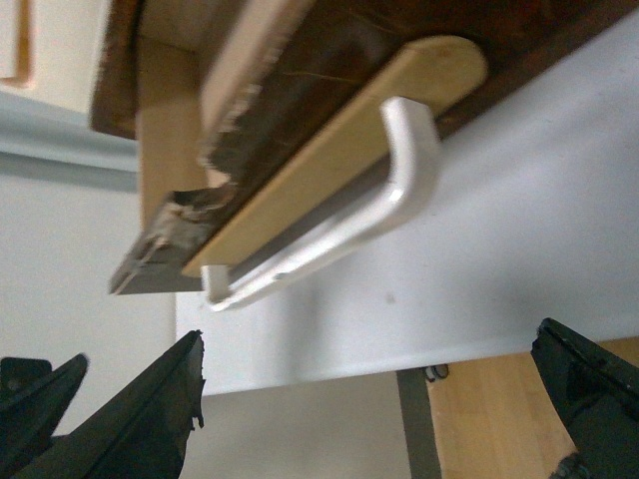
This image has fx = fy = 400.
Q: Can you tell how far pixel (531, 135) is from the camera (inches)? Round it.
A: Its depth is about 9 in.
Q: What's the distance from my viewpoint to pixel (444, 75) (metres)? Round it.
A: Somewhere near 0.10 m.
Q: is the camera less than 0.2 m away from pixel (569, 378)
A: Yes.
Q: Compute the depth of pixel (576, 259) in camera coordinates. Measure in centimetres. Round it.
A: Looks like 21 cm.
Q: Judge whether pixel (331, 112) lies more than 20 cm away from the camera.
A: No.
